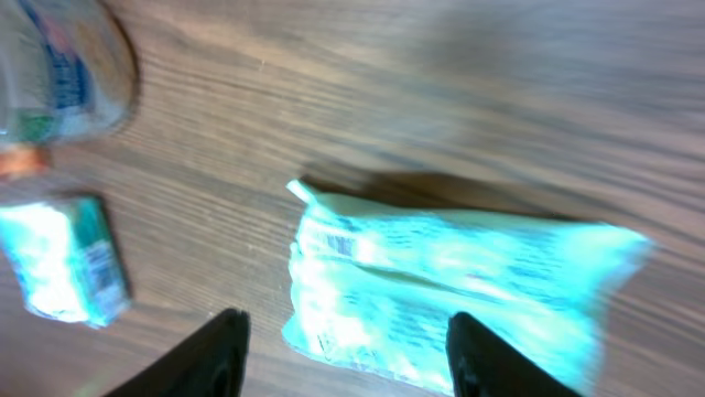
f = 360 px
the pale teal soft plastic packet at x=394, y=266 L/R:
right
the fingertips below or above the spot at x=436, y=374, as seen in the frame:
above
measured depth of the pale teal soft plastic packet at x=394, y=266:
142 millimetres
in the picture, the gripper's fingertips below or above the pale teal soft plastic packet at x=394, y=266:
below
